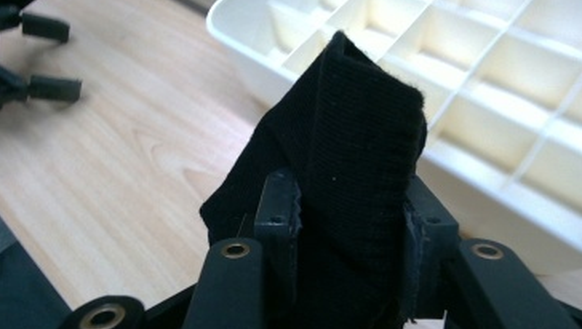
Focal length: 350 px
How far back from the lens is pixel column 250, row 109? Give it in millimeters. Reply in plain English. The distance from the camera to pixel column 250, row 109 is 308 mm.
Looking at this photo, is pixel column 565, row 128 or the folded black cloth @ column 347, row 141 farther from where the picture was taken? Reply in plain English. Between pixel column 565, row 128 and the folded black cloth @ column 347, row 141, the greater distance from the camera belongs to pixel column 565, row 128.
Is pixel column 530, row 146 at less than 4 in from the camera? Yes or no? no
